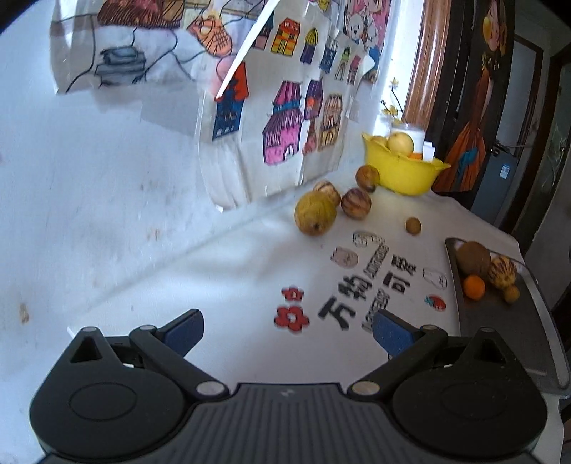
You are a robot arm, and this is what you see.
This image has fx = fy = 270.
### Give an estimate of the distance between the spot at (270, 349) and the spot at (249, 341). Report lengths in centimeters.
1.8 centimeters

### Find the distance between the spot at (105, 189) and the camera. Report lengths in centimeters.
16.3 centimeters

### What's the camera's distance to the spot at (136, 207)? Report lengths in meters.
0.197 meters

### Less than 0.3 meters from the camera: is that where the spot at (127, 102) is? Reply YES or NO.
YES

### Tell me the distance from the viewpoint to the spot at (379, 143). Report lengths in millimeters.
497 millimeters

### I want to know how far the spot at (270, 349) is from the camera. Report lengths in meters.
0.197 meters

